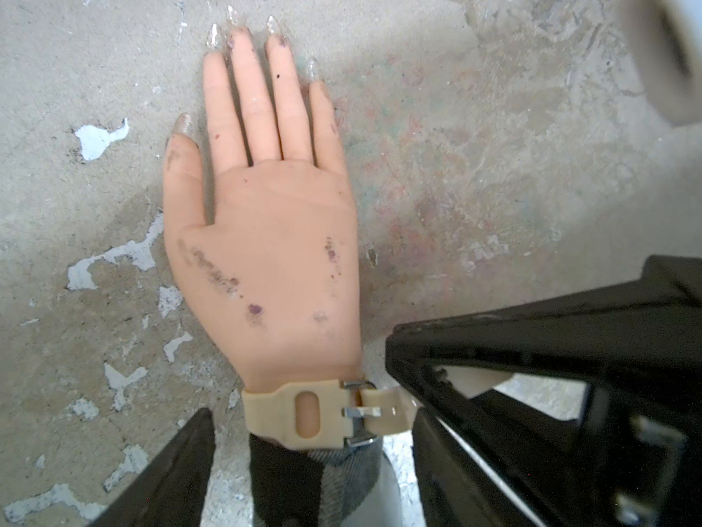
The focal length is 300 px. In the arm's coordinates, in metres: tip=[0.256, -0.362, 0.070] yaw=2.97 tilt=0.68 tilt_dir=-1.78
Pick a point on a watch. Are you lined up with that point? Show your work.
Watch: at (309, 413)
Spot straight below the gripper: (316, 419)
Offset right in the picture ≈ -0.002 m
Offset up in the picture ≈ 0.001 m
Picture right, in the arm's axes = (cos(yaw), sin(yaw)) = (cos(2.97), sin(2.97)) = (-0.985, 0.171)
Picture up, in the arm's axes = (-sin(yaw), cos(yaw)) = (-0.171, -0.985)
Move = offset right × picture right + offset up × picture up = -0.002 × (-0.985, 0.171) + 0.001 × (-0.171, -0.985) = (0.002, -0.001) m
New position = tip + move = (0.256, -0.362) + (0.002, -0.001) = (0.258, -0.363) m
Length of the move = √(0.002² + (-0.001)²) = 0.002 m
Lined up (within 0.02 m)? 0.002 < 0.02, so yes
